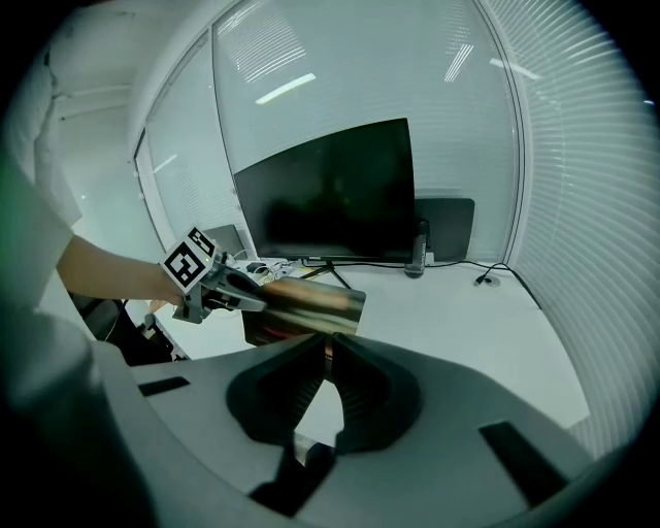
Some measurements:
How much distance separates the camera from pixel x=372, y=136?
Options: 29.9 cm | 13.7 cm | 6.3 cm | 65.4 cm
29.9 cm
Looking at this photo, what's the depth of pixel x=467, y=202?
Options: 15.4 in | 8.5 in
15.4 in
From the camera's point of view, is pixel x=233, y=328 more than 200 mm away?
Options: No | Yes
Yes
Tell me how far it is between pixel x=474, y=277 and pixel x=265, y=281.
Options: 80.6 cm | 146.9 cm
80.6 cm
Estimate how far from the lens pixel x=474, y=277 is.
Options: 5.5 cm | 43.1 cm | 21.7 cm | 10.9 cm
43.1 cm
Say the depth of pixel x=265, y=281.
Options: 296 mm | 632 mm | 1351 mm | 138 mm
632 mm
